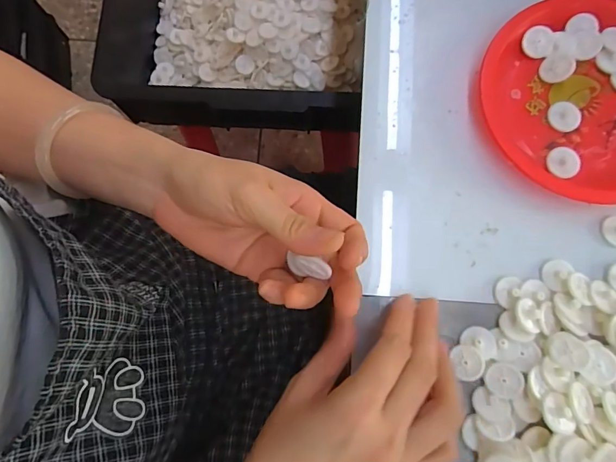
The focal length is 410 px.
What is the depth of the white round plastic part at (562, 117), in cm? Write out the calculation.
Edges: (546, 116), (581, 116)
Real size: about 2.5 cm
Size in pixels = 581 - 546 = 35 px
Distance from the camera = focal length * real size / size in pixels = 410 * 2.5 / 35 = 29.3 cm
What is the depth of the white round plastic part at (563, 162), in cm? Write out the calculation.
Edges: (545, 162), (581, 162)
Real size: about 2.5 cm
Size in pixels = 581 - 545 = 36 px
Distance from the camera = focal length * real size / size in pixels = 410 * 2.5 / 36 = 28.5 cm
